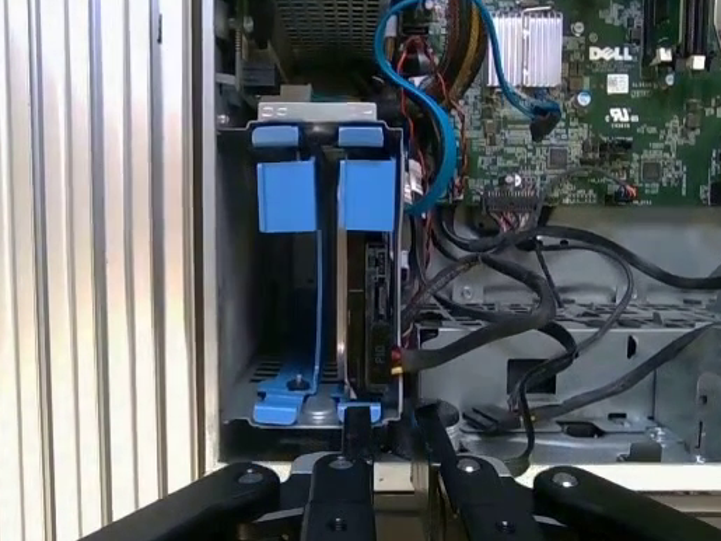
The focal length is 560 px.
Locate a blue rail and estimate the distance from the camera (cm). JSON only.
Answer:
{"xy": [289, 189], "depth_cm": 20.5}

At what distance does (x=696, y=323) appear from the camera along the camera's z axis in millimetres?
286

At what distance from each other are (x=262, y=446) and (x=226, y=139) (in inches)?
4.56

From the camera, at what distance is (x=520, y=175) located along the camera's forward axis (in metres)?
0.341

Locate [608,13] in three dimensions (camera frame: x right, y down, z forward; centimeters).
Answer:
(15.0, -15.6, 33.4)

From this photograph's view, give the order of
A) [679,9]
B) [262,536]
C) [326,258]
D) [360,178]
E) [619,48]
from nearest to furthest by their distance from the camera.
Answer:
[262,536]
[360,178]
[326,258]
[679,9]
[619,48]

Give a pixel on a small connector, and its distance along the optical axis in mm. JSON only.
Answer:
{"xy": [399, 362], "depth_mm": 211}

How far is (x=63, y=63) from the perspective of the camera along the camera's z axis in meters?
0.343

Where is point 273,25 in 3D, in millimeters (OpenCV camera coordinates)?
(-38, -106, 236)

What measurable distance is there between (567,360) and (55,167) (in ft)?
1.063

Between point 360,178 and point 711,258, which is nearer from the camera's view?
point 360,178

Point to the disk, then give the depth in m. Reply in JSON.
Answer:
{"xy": [367, 309], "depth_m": 0.215}

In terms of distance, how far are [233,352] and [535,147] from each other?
220 millimetres

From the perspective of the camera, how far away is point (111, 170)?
1.145 feet

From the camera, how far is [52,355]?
0.356 meters

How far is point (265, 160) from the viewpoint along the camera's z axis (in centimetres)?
20.7

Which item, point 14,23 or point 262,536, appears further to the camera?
point 14,23

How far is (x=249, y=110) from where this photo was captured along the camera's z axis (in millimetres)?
223

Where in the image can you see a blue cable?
(437, 111)

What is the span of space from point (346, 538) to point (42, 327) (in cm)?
33.5

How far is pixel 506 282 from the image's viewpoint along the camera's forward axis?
35.7cm
